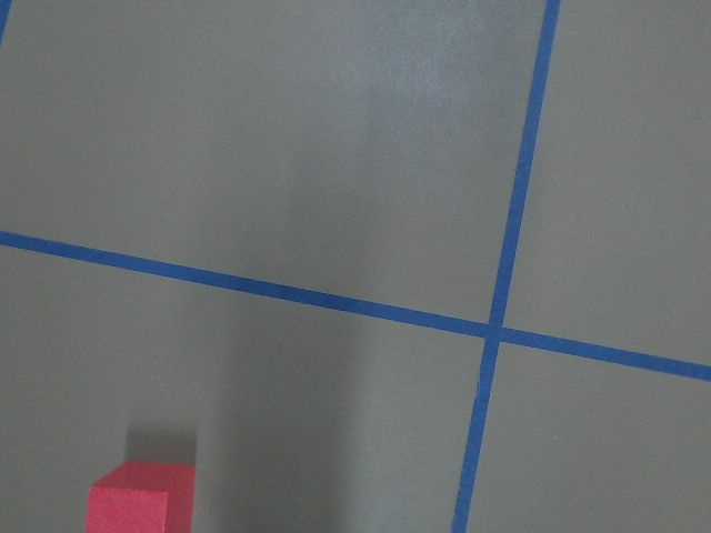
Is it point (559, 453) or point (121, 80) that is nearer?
point (559, 453)

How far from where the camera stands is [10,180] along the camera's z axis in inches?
14.96

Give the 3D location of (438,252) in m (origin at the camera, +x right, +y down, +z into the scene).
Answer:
(0.059, -0.009, 0.367)

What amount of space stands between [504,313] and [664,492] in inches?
6.51

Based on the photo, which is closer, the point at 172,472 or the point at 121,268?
the point at 172,472

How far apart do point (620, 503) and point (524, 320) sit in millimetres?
142

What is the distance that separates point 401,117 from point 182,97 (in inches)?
6.39

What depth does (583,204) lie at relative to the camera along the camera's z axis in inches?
14.37

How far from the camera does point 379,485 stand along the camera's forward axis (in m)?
0.36

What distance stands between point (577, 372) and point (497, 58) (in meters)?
0.23

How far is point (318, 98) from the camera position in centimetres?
37.5

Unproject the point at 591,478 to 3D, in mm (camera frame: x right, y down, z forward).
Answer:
(164, 149, 356)

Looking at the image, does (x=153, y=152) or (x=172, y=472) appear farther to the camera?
(x=153, y=152)

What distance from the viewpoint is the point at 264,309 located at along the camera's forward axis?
1.211ft

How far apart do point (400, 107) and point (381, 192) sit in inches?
2.53

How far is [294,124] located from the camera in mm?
375

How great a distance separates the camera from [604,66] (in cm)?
36.9

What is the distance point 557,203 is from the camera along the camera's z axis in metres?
0.37

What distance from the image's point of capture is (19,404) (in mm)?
372

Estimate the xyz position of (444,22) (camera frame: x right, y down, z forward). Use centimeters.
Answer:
(6.5, -17.7, 37.5)

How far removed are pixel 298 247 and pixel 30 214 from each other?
20.1 cm
